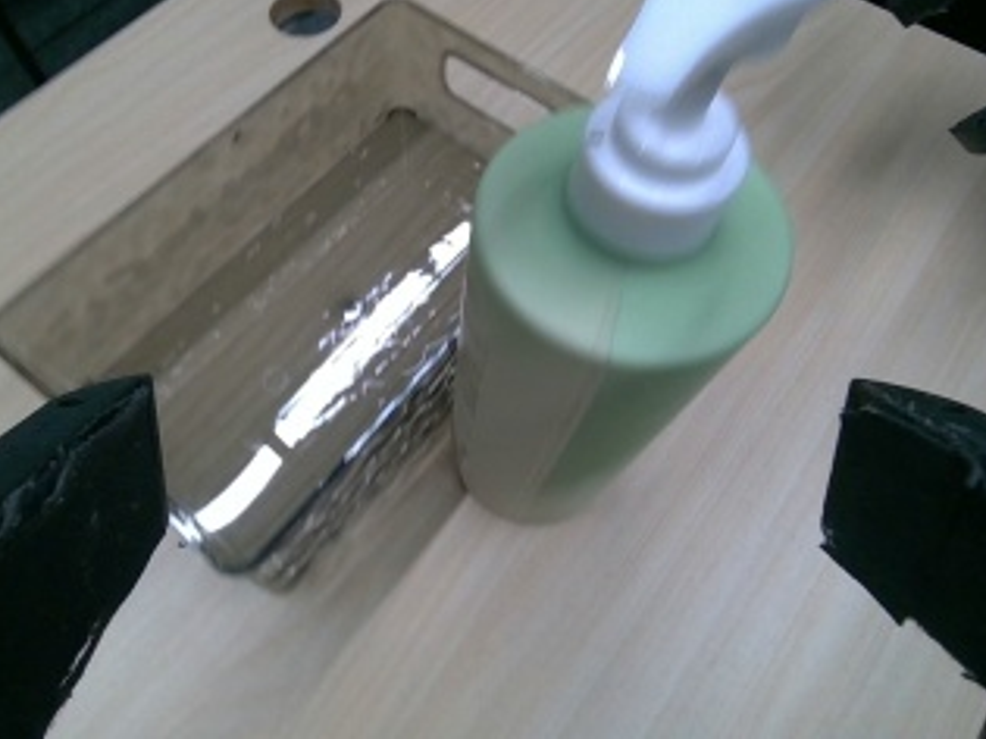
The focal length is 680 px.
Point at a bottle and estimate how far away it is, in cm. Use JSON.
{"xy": [633, 230], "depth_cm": 15.2}
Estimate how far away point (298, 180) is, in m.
0.383
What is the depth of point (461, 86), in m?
0.391
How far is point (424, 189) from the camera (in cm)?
39.8
